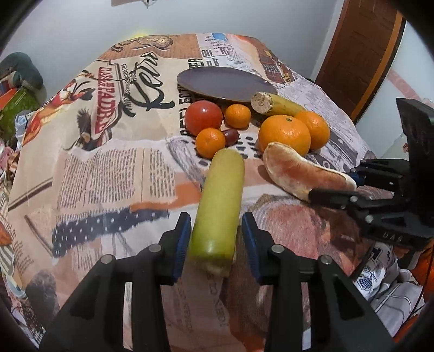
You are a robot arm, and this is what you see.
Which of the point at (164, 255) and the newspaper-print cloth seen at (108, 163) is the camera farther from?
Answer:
the newspaper-print cloth seen at (108, 163)
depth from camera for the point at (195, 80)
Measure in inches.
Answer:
about 11.3 inches
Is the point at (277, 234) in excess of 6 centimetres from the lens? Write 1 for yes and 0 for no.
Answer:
1
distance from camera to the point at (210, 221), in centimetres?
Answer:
about 11.4 centimetres
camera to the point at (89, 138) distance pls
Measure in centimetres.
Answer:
about 19.0 centimetres
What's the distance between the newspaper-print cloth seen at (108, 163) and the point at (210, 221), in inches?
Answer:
about 5.5 inches
